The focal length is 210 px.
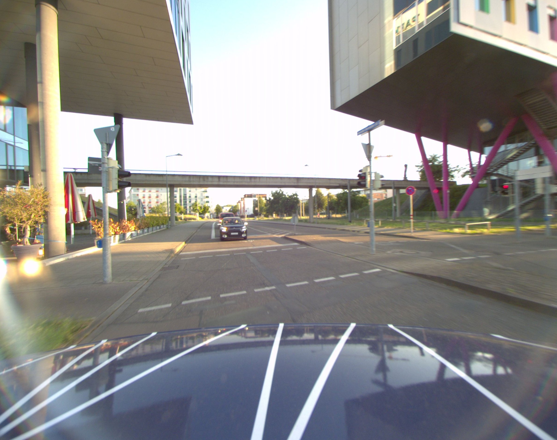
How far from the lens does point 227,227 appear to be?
13.6 m

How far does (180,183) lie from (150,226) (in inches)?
382

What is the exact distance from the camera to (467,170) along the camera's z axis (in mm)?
54379

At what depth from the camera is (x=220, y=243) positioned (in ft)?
43.3

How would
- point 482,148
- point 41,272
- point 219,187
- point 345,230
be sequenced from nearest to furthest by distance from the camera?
point 41,272, point 345,230, point 219,187, point 482,148

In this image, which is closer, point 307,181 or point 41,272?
point 41,272

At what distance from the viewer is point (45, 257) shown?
27.7ft

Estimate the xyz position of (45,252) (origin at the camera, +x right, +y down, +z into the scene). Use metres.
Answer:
(-9.10, 1.26, 8.45)

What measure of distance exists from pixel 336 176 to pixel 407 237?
2262 centimetres

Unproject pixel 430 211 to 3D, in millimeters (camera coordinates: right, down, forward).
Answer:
(27401, -1590, 37619)

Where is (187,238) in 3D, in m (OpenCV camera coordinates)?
(-6.50, 1.31, 15.37)

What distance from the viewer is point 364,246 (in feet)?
31.1

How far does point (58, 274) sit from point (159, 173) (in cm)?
2340

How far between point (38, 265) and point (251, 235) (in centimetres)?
1107

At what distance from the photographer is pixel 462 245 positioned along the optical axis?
10.0 metres

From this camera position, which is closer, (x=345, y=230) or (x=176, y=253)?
(x=176, y=253)

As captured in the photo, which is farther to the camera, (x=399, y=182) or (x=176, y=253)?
(x=399, y=182)

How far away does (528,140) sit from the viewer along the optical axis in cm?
2435

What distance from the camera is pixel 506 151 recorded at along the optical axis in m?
29.8

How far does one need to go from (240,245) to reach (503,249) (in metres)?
11.9

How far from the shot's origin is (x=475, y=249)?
8.65m

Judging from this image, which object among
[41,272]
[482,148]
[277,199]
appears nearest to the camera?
[41,272]

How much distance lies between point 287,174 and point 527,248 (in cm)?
2631
